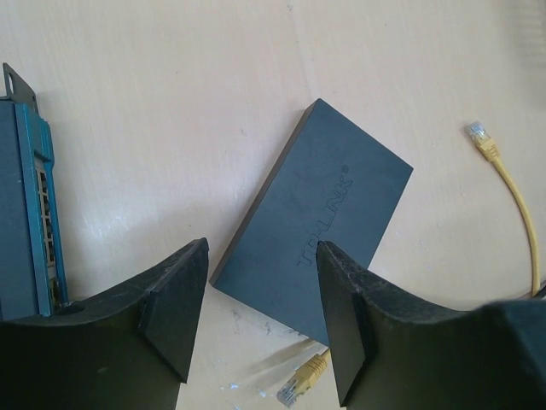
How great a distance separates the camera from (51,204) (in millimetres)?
203

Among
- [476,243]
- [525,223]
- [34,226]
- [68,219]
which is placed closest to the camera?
[34,226]

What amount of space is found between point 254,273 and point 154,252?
0.230ft

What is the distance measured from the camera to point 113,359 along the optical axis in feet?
0.213

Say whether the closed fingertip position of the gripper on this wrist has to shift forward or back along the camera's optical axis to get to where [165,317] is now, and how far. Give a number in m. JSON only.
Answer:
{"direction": "back", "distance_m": 0.054}

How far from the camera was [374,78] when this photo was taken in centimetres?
29.3

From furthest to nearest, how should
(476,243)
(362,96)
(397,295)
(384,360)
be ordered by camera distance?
(476,243) → (362,96) → (397,295) → (384,360)

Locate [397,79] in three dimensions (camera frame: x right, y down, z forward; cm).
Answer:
(11.0, -11.8, 30.1)

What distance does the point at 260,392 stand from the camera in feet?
0.806

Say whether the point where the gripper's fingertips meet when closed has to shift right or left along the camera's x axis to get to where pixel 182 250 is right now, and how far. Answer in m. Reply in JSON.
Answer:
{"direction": "left", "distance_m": 0.030}

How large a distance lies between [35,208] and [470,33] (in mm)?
400

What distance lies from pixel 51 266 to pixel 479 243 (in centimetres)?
35.2

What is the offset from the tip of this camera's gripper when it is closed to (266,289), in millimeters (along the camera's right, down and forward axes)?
(0, 38, 78)

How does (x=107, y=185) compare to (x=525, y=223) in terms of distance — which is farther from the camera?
(x=525, y=223)

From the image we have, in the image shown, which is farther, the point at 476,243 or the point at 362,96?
the point at 476,243

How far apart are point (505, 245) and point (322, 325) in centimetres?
22.2

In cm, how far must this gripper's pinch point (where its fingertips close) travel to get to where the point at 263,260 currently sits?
8.0

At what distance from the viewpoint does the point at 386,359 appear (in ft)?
0.202

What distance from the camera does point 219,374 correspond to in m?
0.237

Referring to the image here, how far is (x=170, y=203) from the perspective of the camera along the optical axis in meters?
0.233

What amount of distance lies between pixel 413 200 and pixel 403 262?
0.185ft

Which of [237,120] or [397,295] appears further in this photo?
[237,120]

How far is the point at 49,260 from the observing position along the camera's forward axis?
18.9cm

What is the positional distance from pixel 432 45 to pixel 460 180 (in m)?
0.132

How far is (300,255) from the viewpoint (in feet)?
0.772

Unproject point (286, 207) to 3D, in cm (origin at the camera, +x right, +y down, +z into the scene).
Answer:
(0.7, -0.1, 23.3)

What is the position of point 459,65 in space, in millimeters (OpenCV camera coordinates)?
(181, -142, 325)
